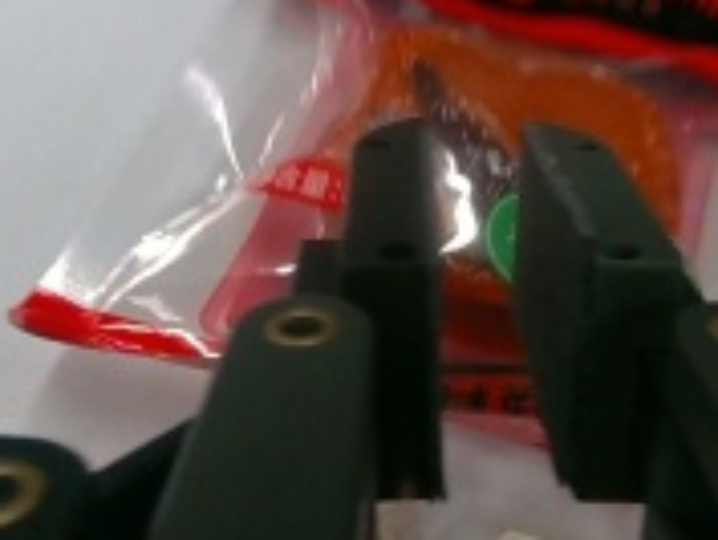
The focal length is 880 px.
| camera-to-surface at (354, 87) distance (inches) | 6 |
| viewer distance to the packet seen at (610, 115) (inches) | 6 |
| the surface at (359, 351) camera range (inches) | 3 |
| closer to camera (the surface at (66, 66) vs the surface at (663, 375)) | surface at (663, 375) |
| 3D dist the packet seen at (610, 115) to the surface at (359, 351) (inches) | 4 |
